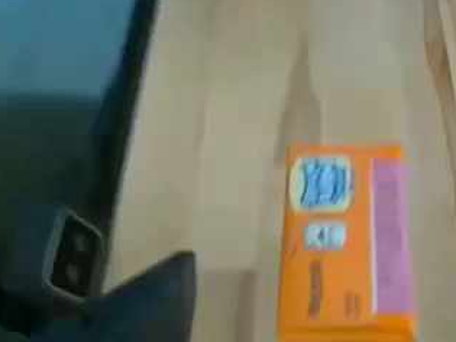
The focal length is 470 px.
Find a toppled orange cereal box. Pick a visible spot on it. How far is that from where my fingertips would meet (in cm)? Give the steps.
Where the fingertips would meet: at (338, 267), depth ~ 10.9 cm
Toppled orange cereal box: at (345, 276), depth ~ 14.6 cm
Forward = object depth - fingertip depth = 14.6 - 10.9 = 3.7 cm
Right of the fingertips ~ 0.6 cm
Down from the fingertips ~ 0.9 cm
Distance = sqrt(forward**2 + right**2 + down**2) = sqrt(3.7**2 + 0.6**2 + 0.9**2) = 3.9 cm
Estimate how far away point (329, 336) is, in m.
0.142
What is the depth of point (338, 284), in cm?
14.5
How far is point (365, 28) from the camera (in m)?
0.360
